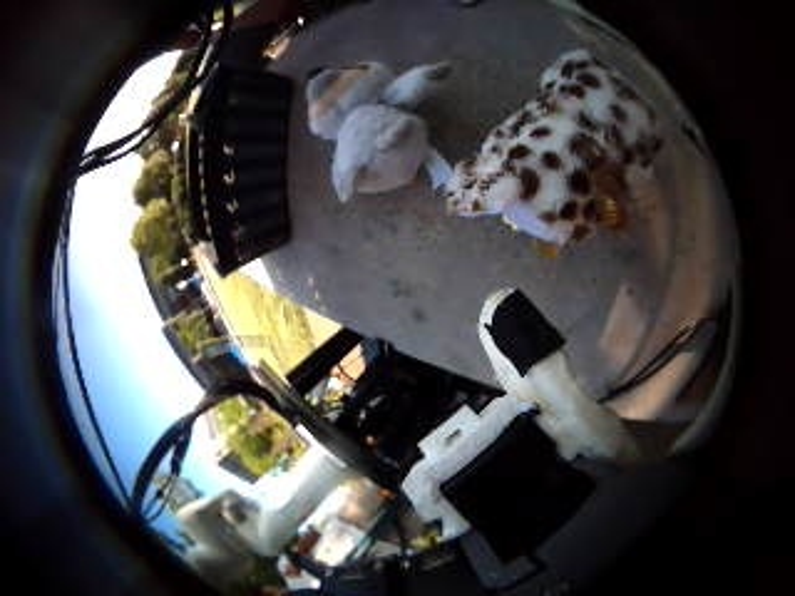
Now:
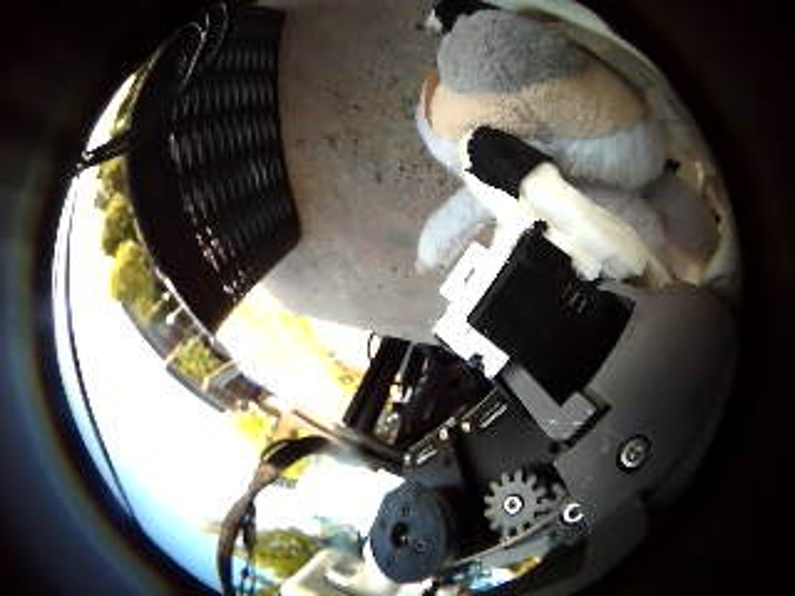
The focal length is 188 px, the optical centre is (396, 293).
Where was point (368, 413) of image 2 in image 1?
[308, 375]
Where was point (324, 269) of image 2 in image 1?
[302, 261]
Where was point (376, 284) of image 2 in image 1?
[327, 276]
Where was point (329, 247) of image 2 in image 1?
[305, 247]
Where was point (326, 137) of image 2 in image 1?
[307, 184]
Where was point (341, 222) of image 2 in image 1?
[311, 233]
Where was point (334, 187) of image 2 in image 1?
[308, 212]
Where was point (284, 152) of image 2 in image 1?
[288, 186]
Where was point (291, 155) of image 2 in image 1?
[292, 188]
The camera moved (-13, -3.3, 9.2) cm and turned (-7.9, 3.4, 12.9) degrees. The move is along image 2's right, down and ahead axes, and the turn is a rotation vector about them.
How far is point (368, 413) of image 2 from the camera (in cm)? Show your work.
Match in image 1: (308, 375)
Lens distortion: too large to triangulate
Estimated depth ≈ 27.3 cm
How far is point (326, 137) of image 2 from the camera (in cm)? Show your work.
Match in image 1: (307, 184)
Lens distortion: too large to triangulate
Estimated depth ≈ 12.2 cm
